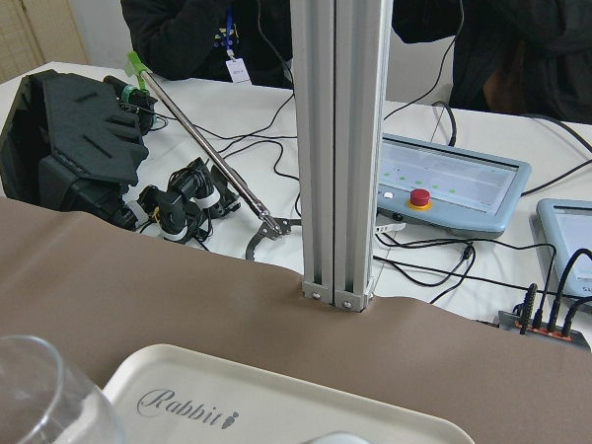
Is the point at (549, 430) farther from the camera than the point at (172, 91), or is it the other way around?
the point at (172, 91)
how far away is the point at (456, 331) from the camera in this shot
[centimetres]
42.7 centimetres
What distance is the point at (396, 260) from the camera at, in centimetres?
65.8 centimetres
